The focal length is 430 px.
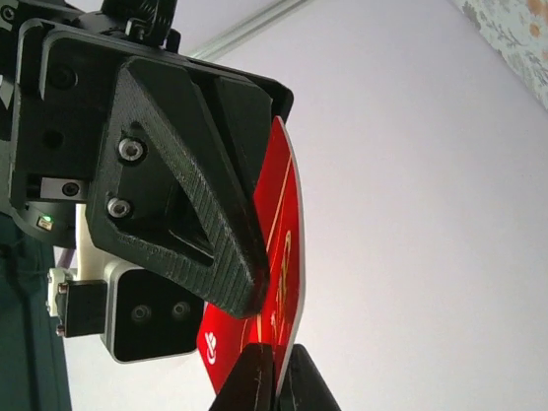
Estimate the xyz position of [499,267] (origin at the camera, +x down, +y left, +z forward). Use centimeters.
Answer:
(8.9, -32.2, 60.9)

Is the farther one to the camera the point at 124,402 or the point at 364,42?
the point at 364,42

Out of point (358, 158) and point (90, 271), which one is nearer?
point (90, 271)

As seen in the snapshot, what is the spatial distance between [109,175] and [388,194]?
2.017ft

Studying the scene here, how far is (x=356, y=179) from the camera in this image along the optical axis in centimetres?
73.1

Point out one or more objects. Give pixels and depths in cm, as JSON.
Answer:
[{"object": "red card", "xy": [286, 266], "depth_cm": 9.6}]

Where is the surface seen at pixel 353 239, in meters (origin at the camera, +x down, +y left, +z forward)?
(0.055, -0.129, 0.696)

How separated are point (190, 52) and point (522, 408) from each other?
2.894 feet

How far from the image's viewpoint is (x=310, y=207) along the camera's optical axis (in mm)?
741

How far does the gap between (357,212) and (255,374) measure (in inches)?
25.64

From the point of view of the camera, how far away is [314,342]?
65.9 centimetres

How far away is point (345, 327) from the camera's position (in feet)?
2.133

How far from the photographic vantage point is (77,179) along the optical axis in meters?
0.153

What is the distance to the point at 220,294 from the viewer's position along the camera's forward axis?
10.7 cm

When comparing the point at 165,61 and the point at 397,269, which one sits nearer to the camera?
the point at 165,61

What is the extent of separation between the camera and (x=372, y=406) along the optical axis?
0.600 meters

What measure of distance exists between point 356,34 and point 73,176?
2.613ft

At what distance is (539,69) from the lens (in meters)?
0.624
